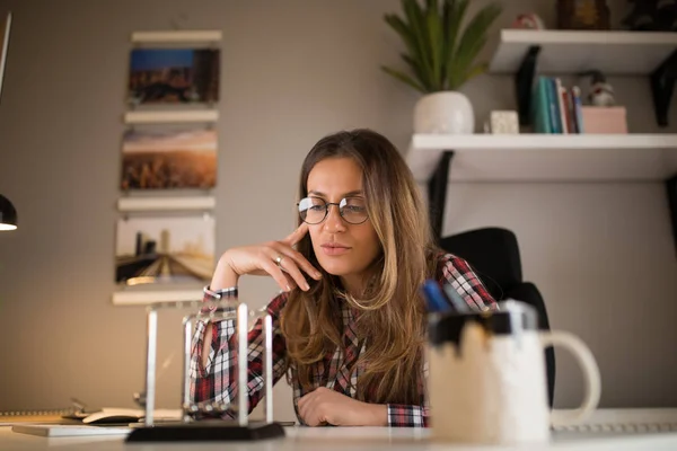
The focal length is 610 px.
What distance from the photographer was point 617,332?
2.10 metres

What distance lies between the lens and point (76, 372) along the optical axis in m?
2.13

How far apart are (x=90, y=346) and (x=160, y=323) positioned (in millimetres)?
305

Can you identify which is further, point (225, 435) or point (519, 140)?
point (519, 140)

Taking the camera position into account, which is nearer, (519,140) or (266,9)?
(519,140)

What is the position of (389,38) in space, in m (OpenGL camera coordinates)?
(0.20, 0.73, -2.37)

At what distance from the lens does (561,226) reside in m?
2.19

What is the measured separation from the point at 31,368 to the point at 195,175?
892 mm

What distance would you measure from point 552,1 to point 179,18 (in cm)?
148

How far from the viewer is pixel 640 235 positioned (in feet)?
7.14

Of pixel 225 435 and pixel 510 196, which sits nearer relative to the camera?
pixel 225 435

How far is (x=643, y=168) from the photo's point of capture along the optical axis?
209cm

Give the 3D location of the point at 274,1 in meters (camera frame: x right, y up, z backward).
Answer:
(-0.26, 0.91, -2.46)

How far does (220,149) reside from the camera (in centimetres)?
231

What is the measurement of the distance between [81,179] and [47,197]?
14cm

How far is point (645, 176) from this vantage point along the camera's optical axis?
85.6 inches

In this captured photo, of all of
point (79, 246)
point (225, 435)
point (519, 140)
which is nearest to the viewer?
point (225, 435)

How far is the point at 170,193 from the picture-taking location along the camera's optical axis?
2287 millimetres

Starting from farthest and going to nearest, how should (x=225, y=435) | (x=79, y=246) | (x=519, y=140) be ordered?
(x=79, y=246), (x=519, y=140), (x=225, y=435)

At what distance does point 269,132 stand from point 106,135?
631 mm

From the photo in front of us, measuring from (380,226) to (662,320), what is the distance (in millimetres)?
1419

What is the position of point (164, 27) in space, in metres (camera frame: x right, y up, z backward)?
(-0.70, 0.80, -2.45)

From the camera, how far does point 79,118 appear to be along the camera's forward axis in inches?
93.0
